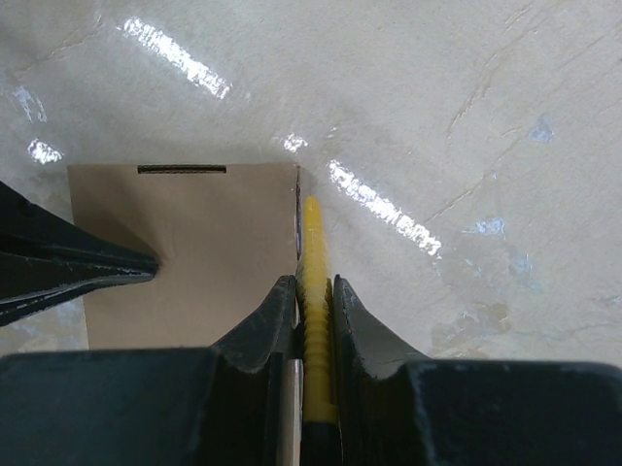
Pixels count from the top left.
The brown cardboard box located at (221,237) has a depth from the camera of 223 mm.
